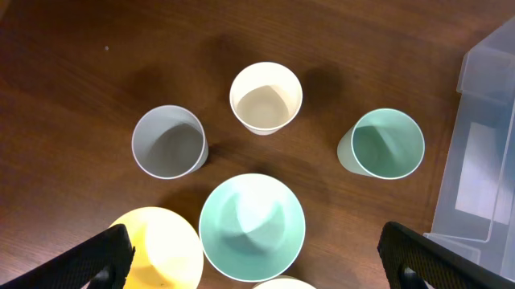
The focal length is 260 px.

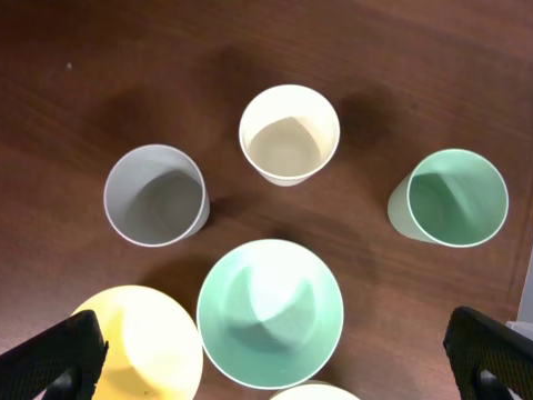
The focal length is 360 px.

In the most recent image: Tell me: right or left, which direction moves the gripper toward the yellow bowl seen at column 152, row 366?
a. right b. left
b
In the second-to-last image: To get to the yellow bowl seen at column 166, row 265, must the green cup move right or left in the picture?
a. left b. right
a
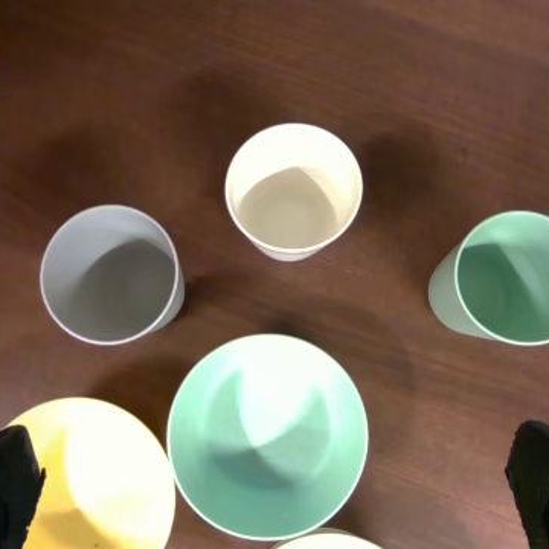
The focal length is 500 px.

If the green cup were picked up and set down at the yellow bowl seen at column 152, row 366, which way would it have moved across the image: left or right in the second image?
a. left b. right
a
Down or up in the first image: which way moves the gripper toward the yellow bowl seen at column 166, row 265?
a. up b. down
b
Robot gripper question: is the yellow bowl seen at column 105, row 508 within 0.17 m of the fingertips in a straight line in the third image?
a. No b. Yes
a
